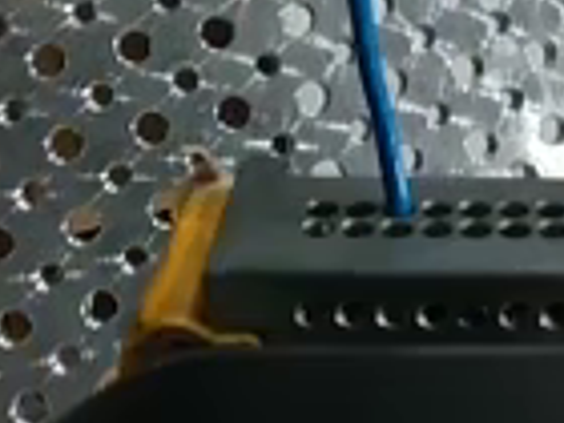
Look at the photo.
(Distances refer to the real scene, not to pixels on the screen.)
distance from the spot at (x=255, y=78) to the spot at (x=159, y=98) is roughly 25 mm
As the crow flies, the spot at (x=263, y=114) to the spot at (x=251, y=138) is 7 mm.
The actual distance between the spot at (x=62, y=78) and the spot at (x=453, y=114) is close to 99 mm.
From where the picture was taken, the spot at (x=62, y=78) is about 309 mm away.
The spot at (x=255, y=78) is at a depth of 313 mm.
